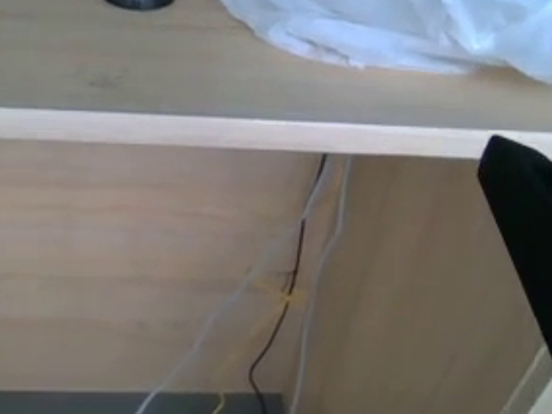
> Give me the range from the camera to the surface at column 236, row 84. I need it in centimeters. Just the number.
35.9
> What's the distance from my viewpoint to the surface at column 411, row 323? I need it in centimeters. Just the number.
75.1
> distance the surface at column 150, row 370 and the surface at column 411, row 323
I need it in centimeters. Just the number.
65.1
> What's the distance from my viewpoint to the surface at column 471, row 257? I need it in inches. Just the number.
24.8
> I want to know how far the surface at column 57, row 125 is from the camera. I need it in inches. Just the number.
12.4
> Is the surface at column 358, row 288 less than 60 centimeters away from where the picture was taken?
nope
